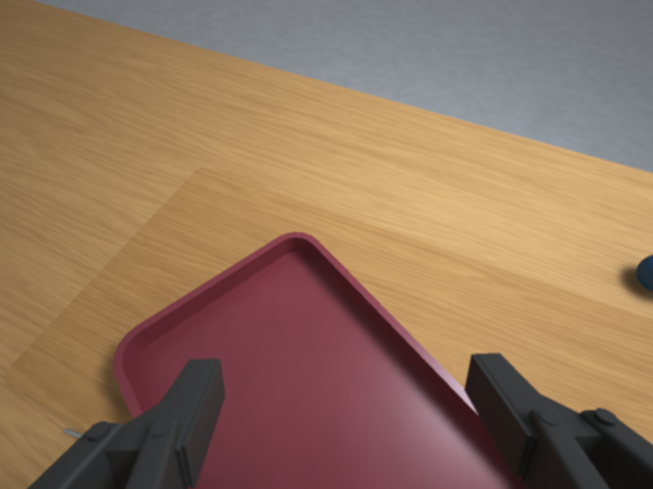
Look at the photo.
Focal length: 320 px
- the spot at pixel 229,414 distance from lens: 10 inches
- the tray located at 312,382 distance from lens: 11 inches
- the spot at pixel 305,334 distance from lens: 12 inches
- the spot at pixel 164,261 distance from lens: 14 inches
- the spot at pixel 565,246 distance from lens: 15 inches
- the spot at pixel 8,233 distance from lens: 14 inches
